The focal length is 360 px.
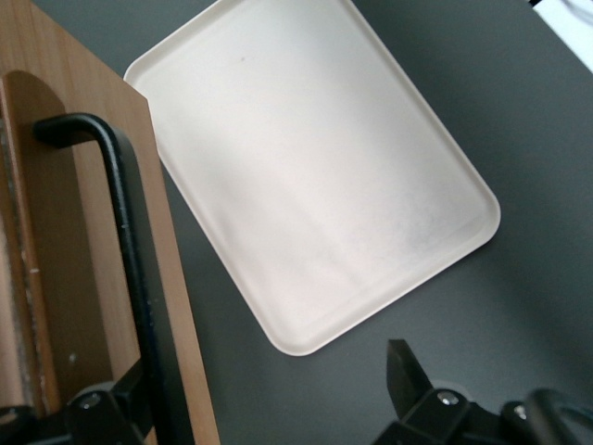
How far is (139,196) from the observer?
0.124m

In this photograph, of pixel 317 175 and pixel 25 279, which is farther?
pixel 317 175

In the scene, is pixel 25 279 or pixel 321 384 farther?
pixel 321 384

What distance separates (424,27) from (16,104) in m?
0.394

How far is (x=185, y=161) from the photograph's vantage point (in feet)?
1.331

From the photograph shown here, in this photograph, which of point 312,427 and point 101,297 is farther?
point 312,427

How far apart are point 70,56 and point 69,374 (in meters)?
0.138

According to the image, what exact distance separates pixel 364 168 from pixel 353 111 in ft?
0.210

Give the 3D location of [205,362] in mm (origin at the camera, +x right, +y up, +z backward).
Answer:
(-104, -152, -389)

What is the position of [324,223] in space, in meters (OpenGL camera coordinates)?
(0.026, -0.001, -0.384)

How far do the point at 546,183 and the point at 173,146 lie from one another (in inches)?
15.86

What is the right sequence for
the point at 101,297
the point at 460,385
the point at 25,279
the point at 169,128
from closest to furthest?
the point at 25,279 → the point at 101,297 → the point at 460,385 → the point at 169,128

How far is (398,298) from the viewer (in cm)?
37.1

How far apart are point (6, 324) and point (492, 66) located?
0.445 m

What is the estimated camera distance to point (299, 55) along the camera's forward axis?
0.401 m

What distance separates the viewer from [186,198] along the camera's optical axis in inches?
15.84

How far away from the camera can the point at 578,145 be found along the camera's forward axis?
362 millimetres

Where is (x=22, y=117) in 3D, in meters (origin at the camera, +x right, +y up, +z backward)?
(-0.099, 0.038, -0.125)

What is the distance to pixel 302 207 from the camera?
1.274 ft

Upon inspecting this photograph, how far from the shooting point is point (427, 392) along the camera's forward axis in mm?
101

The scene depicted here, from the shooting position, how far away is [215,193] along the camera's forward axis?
40.0 centimetres

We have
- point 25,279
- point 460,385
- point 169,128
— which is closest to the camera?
point 25,279

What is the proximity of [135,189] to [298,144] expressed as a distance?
0.937 ft
